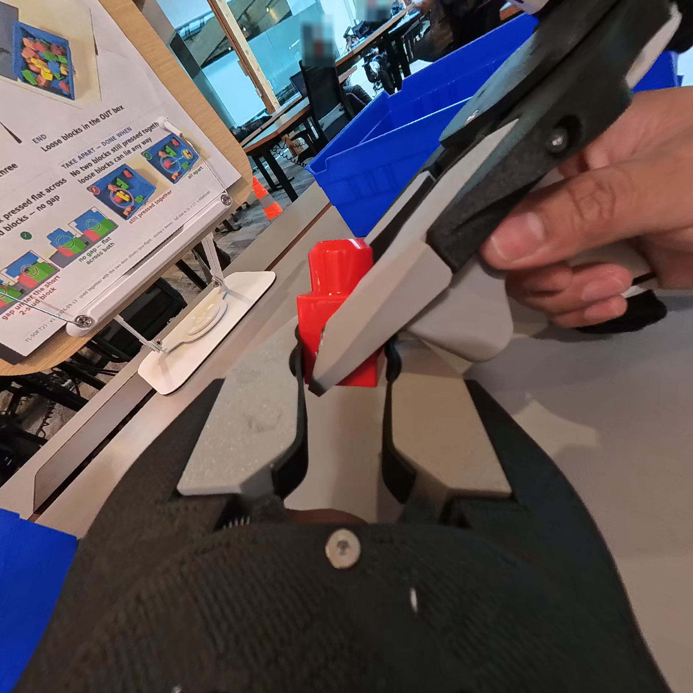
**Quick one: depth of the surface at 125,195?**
28.6 centimetres

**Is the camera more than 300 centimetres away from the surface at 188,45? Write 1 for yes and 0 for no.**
1

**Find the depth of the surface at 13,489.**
39.7 centimetres

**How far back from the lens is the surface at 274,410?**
8.2 centimetres

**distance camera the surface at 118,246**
28.2 centimetres

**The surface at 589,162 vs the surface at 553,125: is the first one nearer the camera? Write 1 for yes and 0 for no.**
0

